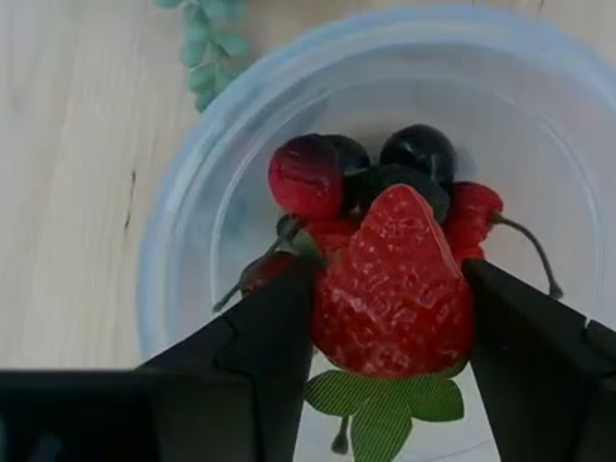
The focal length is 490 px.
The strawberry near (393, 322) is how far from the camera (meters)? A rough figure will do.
0.09

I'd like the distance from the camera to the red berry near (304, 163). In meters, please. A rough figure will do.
0.11

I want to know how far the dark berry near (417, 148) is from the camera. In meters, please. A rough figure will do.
0.13

